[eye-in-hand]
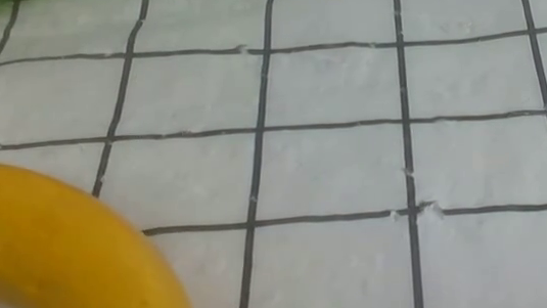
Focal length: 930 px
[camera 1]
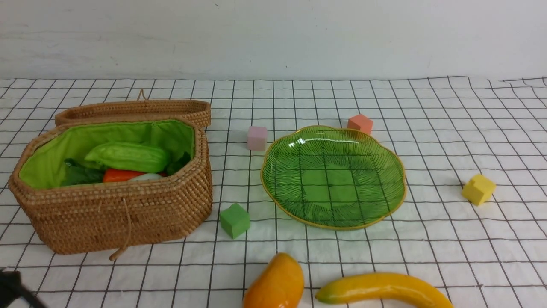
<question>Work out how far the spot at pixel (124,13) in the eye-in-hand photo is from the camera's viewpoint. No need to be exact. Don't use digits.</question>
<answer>Thirty-seven centimetres.</answer>
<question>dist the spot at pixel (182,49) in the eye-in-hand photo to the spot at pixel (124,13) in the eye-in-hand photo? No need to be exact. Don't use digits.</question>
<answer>Three centimetres.</answer>
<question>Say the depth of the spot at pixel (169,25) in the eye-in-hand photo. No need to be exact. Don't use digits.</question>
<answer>Thirty-six centimetres.</answer>
